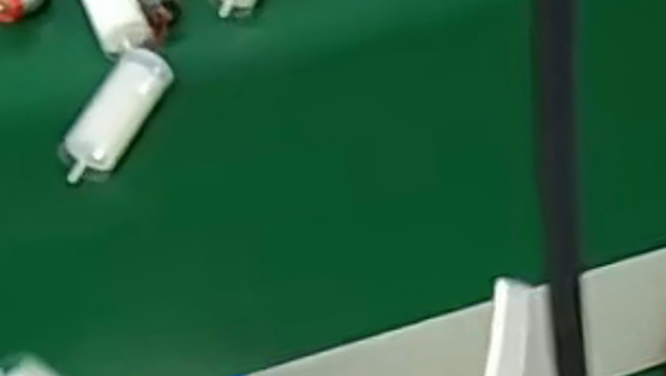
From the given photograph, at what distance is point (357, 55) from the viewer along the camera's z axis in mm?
522

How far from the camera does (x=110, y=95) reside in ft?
1.536

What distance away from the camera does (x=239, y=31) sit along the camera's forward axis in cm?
51.4

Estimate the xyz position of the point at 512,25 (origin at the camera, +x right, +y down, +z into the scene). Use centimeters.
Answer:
(7.9, -7.2, 53.2)

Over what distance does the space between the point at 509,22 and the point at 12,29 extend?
0.696 ft

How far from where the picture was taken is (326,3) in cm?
52.3

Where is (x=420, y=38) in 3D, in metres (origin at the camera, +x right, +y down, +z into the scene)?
(0.038, -0.065, 0.524)

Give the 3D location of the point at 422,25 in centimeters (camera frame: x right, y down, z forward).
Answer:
(3.9, -7.1, 52.5)

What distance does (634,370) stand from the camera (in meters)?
0.408

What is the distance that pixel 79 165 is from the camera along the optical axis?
0.460 m

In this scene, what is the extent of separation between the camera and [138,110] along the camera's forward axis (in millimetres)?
470

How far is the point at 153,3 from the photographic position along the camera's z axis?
0.496 m

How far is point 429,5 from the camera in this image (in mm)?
526
